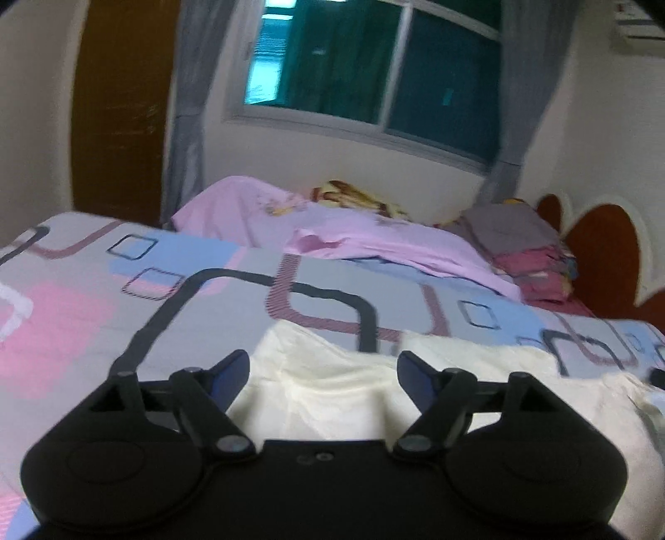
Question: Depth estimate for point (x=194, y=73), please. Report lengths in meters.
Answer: That's 1.24 m.

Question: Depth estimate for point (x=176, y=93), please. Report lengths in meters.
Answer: That's 1.30 m.

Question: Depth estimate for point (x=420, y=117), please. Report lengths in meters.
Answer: That's 1.58 m.

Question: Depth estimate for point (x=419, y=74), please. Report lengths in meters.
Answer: That's 1.44 m.

